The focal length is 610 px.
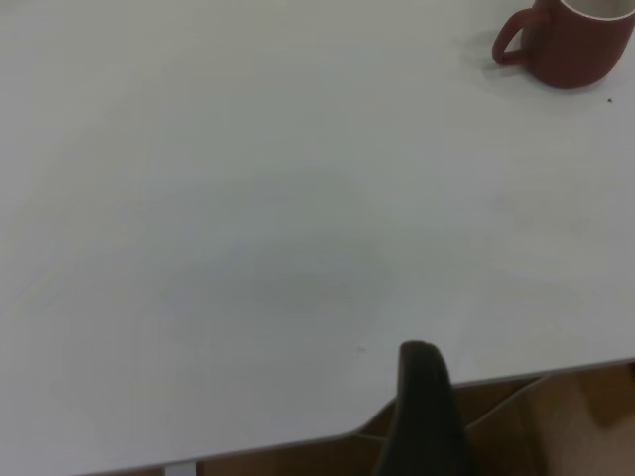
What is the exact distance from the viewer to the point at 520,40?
0.61 meters

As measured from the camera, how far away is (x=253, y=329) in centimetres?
48.3

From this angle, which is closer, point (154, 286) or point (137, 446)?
point (137, 446)

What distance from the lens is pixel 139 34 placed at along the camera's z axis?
62.3cm

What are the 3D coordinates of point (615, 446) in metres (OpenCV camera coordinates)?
(0.568, 0.394, 1.197)

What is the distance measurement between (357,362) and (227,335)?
0.343ft

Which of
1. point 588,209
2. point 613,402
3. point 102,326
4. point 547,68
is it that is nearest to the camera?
point 102,326

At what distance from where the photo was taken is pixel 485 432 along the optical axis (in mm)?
1206

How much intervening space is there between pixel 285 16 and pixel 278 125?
0.459 ft

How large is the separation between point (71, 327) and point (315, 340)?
19.2 cm

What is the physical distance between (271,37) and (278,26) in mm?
16

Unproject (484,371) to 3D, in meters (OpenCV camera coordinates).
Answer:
(0.123, 0.097, 0.468)

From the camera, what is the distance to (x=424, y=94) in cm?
58.9

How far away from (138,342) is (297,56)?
320mm

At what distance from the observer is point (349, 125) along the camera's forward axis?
57.2 centimetres

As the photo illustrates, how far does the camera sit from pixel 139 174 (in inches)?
21.58

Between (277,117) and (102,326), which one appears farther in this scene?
(277,117)

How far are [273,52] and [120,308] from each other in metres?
0.30

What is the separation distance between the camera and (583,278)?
50.3 cm

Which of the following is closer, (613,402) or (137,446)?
(137,446)

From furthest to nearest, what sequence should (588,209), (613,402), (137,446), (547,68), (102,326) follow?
(613,402) > (547,68) > (588,209) > (102,326) > (137,446)

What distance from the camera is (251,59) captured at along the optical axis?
0.61 m

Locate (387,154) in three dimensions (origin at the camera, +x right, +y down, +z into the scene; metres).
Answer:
(0.058, -0.084, 0.557)
